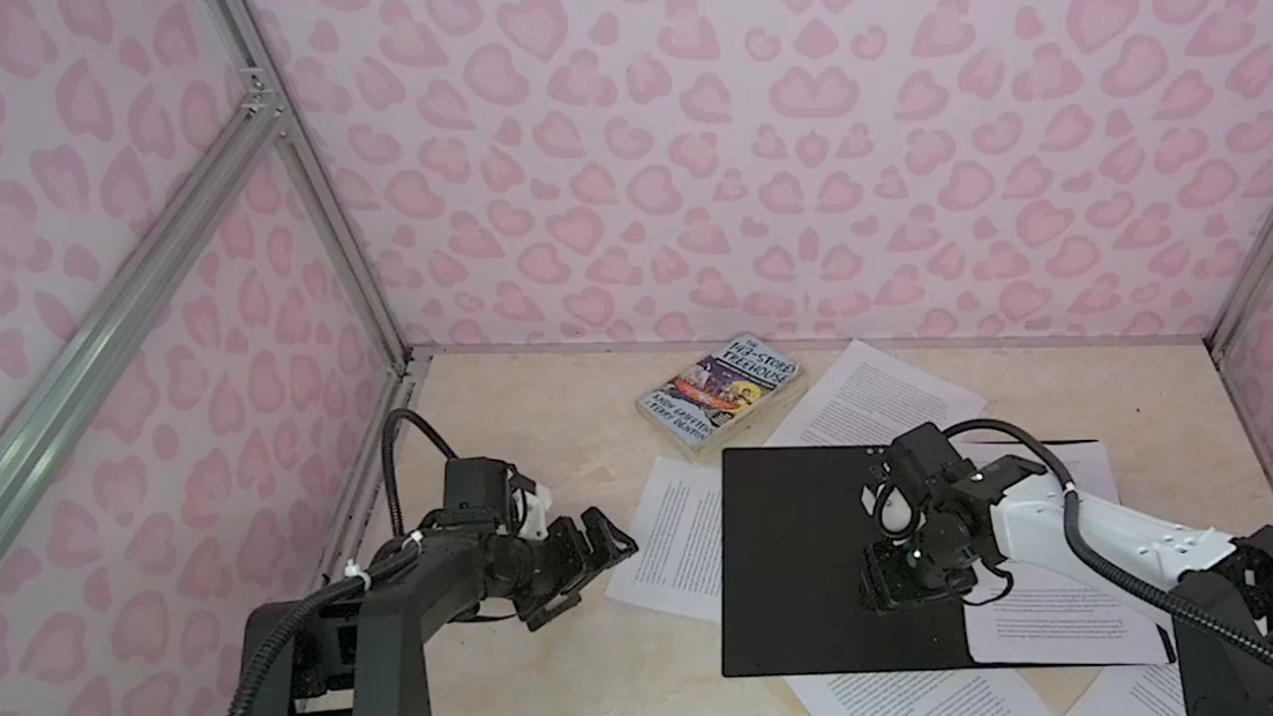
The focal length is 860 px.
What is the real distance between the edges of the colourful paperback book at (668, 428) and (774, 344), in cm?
19.6
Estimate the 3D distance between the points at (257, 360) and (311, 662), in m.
0.57
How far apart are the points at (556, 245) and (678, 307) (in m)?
0.19
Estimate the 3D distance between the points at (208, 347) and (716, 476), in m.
0.57
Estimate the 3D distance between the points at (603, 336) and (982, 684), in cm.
70.6
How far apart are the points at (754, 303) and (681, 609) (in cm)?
45.7
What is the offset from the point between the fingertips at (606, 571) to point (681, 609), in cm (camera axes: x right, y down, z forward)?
8.2, 4.5, 1.5
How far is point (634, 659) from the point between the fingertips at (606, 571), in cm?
10.1
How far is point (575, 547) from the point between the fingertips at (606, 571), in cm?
11.1
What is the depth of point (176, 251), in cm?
77.4
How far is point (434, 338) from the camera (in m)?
1.27
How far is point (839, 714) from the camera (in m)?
0.89
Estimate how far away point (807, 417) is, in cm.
115.3
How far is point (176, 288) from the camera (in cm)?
77.8
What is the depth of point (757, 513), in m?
1.05
